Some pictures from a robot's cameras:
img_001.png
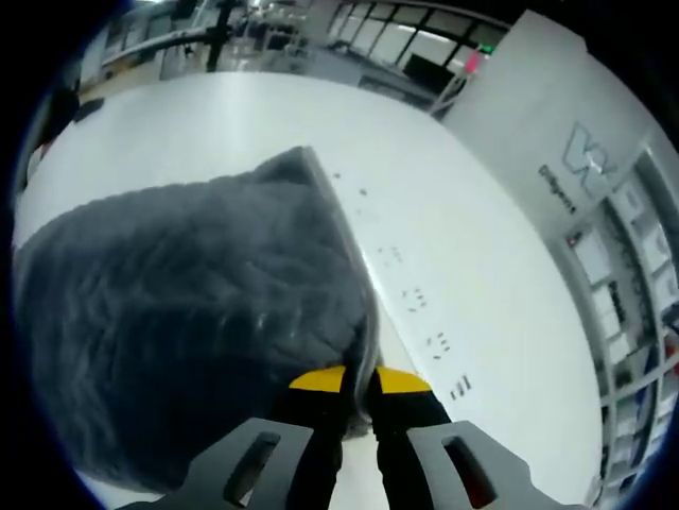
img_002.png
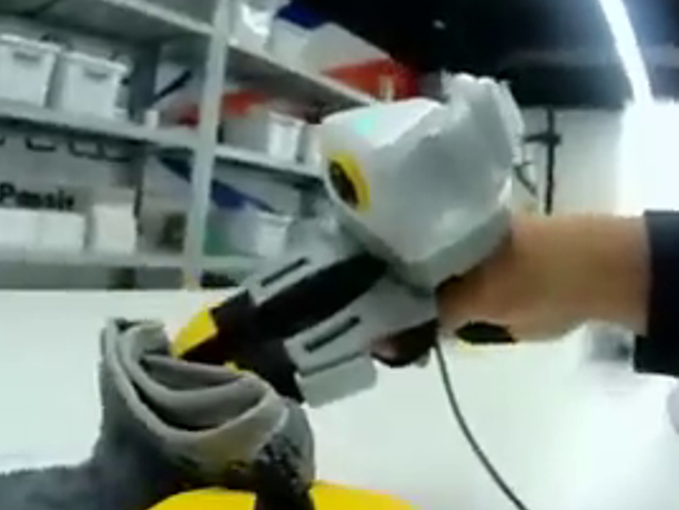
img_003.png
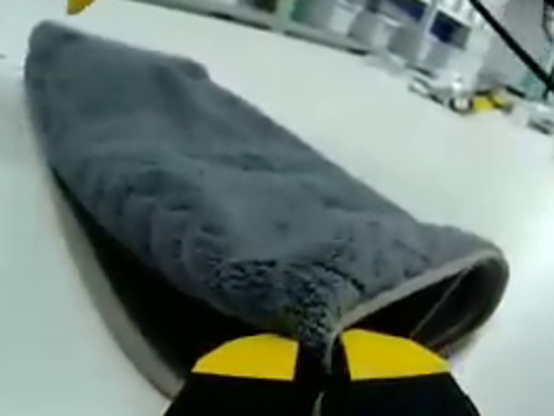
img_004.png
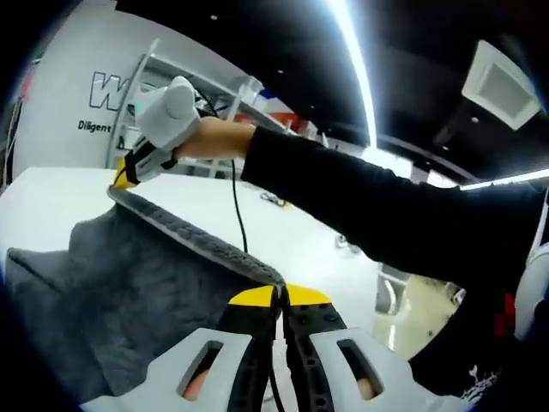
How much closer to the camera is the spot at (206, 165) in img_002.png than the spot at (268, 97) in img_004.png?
129.8 cm
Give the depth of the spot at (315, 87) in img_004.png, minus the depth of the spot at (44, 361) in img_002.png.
258.0 cm
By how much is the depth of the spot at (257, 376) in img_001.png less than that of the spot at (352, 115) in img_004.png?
378.0 cm
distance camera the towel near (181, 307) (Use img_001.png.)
9.2 cm
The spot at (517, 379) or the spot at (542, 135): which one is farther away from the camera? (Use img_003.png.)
The spot at (542, 135)
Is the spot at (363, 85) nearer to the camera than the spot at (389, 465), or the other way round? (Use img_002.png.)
The spot at (389, 465)
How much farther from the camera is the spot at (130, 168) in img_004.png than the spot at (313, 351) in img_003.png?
8.1 cm
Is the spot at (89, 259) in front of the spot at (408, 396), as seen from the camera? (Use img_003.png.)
No
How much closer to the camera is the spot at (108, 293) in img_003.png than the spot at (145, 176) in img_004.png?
3.2 cm
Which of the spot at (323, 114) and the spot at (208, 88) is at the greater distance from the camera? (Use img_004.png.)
The spot at (323, 114)
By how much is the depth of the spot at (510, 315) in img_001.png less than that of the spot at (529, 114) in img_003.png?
116.6 cm
